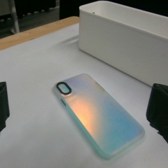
> How far does the camera sit from the case near x=97, y=113? (Unit: cm) Leave out the unit.
23.4
> What is the length of the case near x=97, y=113 at its widest or tallest, whichever is longer? (Unit: cm) Leave out the unit.
15.1
